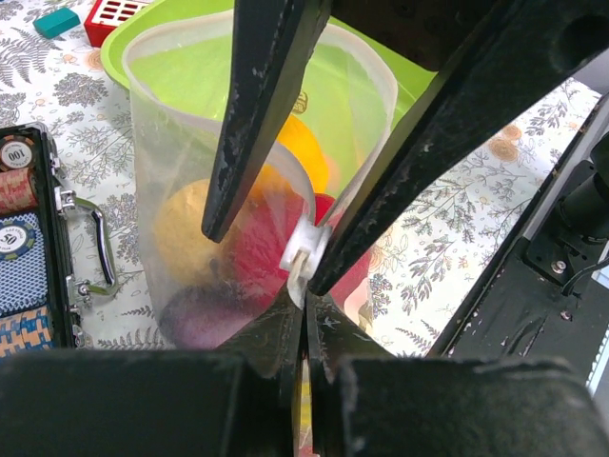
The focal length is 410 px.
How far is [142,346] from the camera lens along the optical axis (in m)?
0.354

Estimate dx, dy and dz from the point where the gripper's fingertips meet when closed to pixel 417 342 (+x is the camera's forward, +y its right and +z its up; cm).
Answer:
(23.7, 10.7, -8.8)

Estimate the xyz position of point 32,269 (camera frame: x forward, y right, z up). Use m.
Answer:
(0.349, -0.231, -0.035)

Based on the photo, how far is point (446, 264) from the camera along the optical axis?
1.421 ft

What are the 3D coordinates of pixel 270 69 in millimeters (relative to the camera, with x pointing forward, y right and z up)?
(82, -7, 32)

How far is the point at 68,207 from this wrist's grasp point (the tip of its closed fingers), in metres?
0.318

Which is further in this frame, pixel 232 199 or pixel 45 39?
pixel 45 39

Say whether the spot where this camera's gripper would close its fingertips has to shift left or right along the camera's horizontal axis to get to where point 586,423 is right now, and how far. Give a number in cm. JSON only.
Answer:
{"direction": "right", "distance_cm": 2.1}

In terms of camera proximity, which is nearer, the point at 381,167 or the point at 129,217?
the point at 381,167

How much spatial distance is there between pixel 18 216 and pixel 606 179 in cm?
56.2

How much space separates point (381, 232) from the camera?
0.096 meters

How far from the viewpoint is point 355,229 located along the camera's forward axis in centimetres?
9.7

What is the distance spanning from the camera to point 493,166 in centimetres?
51.5

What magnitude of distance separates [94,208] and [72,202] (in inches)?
0.90

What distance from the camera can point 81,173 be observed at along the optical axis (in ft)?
1.427

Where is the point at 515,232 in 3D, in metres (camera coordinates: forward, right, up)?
(0.468, 0.244, -0.005)

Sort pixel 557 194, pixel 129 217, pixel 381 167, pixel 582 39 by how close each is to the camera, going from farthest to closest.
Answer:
pixel 557 194
pixel 129 217
pixel 381 167
pixel 582 39

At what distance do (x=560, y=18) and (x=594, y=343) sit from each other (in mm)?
446

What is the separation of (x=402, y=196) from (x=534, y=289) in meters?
0.410

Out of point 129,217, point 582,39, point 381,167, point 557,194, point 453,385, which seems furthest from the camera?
point 557,194

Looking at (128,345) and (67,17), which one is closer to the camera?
(128,345)

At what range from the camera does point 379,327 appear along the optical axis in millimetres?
388

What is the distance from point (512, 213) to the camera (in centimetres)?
48.1

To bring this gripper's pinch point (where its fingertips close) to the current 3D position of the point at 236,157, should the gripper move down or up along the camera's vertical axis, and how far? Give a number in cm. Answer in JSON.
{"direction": "up", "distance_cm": 3.6}

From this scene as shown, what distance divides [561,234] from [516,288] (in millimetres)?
94

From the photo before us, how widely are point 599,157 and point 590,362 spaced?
0.202 metres

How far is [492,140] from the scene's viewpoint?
21.21 inches
